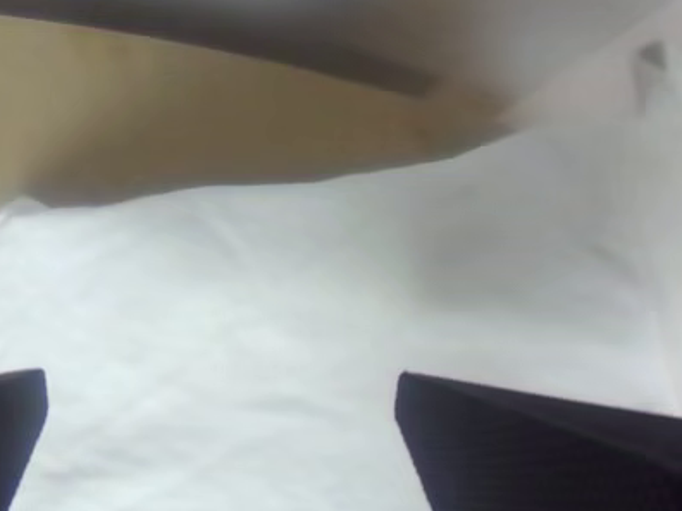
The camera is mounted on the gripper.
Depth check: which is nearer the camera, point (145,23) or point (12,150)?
It looks like point (12,150) is nearer.
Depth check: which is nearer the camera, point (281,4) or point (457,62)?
It looks like point (281,4) is nearer.
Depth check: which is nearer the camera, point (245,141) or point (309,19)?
It looks like point (245,141) is nearer.
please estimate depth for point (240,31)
64.3 centimeters, roughly.
